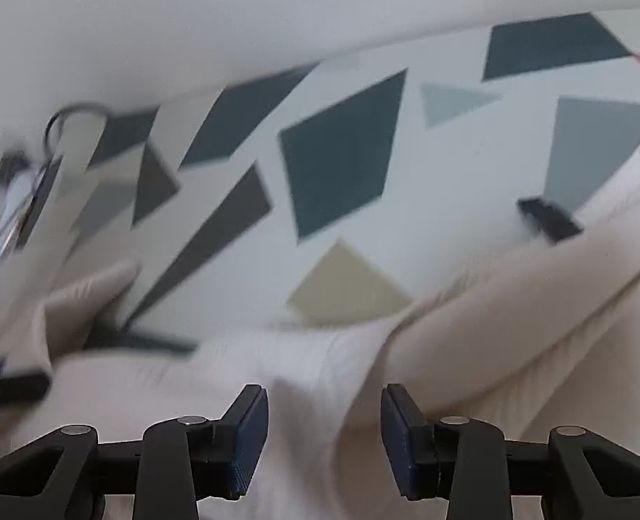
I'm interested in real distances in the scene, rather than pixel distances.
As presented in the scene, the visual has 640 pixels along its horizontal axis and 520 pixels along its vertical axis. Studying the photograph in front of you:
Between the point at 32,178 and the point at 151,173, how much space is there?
10.89 inches

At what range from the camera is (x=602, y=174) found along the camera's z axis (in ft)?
0.83

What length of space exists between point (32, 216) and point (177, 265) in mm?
316

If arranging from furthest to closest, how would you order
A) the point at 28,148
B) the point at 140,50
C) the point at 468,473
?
the point at 28,148
the point at 140,50
the point at 468,473

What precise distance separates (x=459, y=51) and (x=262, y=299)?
235mm

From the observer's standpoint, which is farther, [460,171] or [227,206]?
[227,206]

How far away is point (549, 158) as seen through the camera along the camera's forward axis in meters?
0.28

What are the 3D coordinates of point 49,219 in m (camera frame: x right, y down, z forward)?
(-0.301, -0.045, 0.534)

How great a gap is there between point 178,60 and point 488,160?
1.096 feet

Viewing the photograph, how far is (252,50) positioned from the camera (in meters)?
0.46

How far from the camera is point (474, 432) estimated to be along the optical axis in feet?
0.29

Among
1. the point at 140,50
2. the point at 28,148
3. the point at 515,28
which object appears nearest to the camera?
the point at 515,28

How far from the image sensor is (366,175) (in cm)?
33.6

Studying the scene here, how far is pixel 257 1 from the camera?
41.0 cm

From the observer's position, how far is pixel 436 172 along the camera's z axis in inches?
12.22

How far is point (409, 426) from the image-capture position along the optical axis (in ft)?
0.32

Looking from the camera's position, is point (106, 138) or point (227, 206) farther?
point (106, 138)

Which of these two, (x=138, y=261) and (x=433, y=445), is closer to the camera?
(x=433, y=445)

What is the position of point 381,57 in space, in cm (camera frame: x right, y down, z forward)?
(4.9, -16.5, 40.8)

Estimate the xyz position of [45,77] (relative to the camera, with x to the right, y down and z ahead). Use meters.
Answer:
(-0.327, -0.216, 0.541)

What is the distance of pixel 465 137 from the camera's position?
316 millimetres

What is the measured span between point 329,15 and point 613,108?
0.24m

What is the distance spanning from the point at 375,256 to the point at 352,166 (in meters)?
0.08
